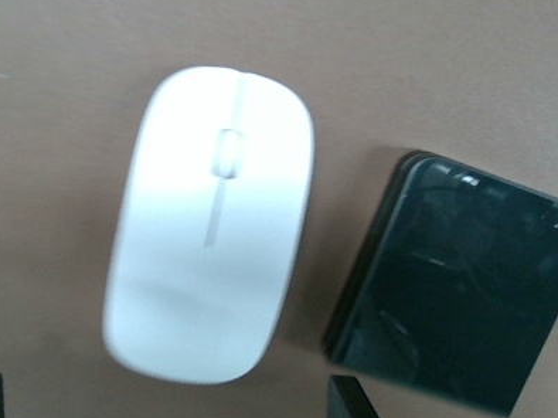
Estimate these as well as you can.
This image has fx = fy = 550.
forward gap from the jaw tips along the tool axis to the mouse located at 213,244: 2.1 centimeters
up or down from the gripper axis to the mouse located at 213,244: Up
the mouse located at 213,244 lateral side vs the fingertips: Right
